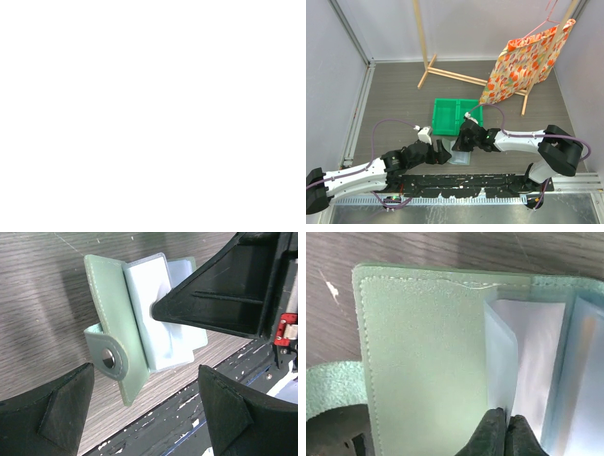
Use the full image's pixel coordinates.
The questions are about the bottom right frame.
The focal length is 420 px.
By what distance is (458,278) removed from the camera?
14.2 cm

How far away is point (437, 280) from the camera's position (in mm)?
144

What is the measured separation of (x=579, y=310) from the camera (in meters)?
0.141

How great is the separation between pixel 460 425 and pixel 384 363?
0.038m

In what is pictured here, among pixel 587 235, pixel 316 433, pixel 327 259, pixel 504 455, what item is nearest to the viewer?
pixel 504 455

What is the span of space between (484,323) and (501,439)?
4.7cm

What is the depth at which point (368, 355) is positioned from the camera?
161 millimetres

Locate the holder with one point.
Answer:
(417,368)

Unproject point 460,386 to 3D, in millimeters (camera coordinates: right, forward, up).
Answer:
(3, 160, -16)

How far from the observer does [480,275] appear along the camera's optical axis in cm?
14.1

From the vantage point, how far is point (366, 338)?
15.8cm

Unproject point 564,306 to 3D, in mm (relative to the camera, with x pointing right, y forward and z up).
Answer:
(37, 139, 12)

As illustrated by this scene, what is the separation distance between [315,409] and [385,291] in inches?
2.62

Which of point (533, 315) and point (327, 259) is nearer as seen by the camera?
point (533, 315)

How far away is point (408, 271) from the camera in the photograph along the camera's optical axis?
0.472 feet

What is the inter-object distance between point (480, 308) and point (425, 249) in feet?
0.208

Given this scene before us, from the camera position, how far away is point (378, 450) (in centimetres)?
18.2

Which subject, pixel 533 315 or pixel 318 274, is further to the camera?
pixel 318 274
